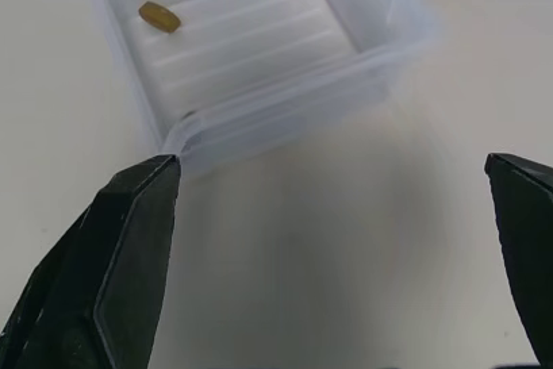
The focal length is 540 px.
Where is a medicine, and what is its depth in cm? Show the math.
Pixel: (161, 18)
Endpoints: (141, 8), (177, 26)
Size in the image = √((177 − 141)² + (26 − 8)²) = 40 px
True size ≈ 1.7 cm
Distance = focal length × true size / size in the image = 540 × 1.7 / 40 = 22.9 cm
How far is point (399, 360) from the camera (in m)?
0.172
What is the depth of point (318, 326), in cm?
17.7
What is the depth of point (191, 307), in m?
0.180
